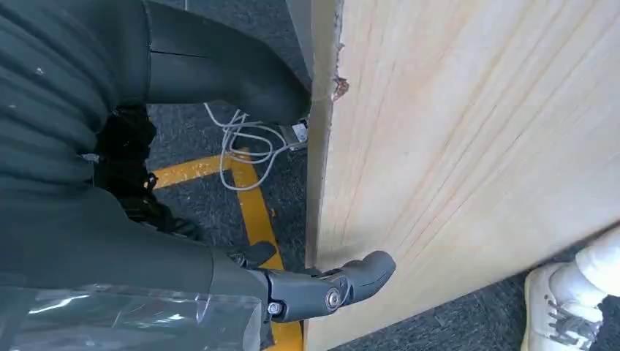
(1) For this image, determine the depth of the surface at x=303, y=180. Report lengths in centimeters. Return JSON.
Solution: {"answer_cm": 48.9}
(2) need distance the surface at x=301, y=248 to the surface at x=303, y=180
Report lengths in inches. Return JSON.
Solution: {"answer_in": 4.0}
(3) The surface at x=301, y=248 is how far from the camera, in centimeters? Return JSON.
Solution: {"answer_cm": 45.2}
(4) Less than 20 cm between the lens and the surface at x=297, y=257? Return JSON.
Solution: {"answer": false}
